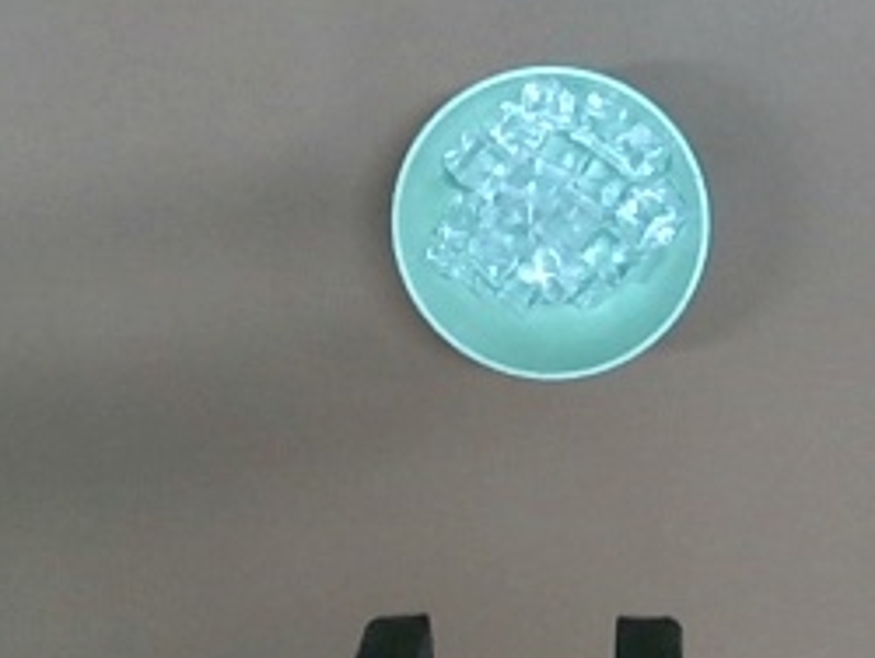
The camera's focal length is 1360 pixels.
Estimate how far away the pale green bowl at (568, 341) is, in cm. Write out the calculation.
Physical span: about 13.5 cm
Opposite edges: (393, 224), (708, 224)
Apparent span = 708 - 393 = 315 px
Depth = focal length * physical span / apparent span = 1360 * 13.5 / 315 = 58.3 cm
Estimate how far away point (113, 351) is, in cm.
63.9
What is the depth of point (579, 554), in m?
0.650
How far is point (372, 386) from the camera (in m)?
0.639
